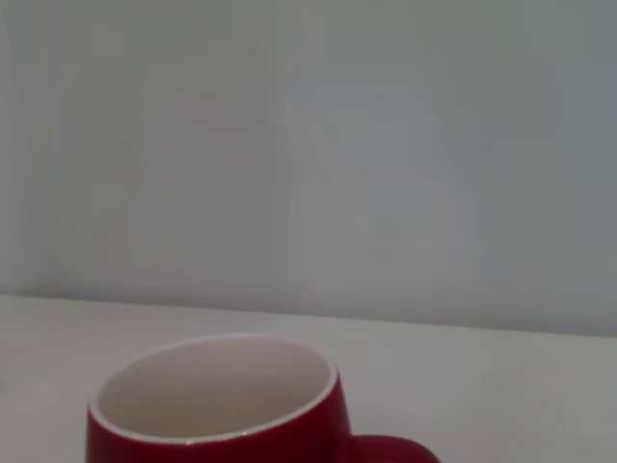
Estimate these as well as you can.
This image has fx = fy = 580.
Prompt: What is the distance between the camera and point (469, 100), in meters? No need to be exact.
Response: Point (469, 100) sits about 0.47 m away.

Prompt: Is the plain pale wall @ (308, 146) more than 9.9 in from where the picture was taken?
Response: yes

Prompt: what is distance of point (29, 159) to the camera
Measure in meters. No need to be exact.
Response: Estimated at 0.56 m.

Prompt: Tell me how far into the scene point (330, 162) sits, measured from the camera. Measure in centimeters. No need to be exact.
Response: Depth: 50 cm.

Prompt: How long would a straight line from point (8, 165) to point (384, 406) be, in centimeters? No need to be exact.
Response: Around 43 cm.

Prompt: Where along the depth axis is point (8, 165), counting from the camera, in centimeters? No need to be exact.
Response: Depth: 57 cm.

